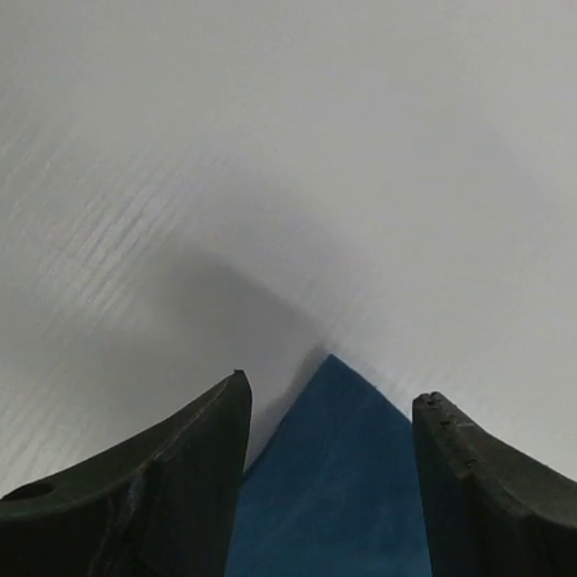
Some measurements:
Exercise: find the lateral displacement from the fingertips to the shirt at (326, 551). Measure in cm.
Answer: left by 0.2
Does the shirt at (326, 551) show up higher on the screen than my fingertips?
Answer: no
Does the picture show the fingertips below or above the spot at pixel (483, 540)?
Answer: above
